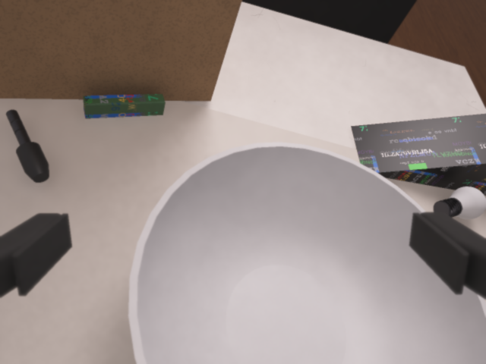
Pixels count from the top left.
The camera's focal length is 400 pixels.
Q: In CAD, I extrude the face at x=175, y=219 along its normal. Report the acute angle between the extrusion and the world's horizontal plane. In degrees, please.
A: ~25°
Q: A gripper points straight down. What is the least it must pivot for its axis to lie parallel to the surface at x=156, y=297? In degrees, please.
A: ~36°
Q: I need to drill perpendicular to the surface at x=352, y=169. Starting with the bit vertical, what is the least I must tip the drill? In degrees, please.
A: ~77°
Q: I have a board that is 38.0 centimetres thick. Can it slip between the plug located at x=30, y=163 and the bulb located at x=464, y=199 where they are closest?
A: no
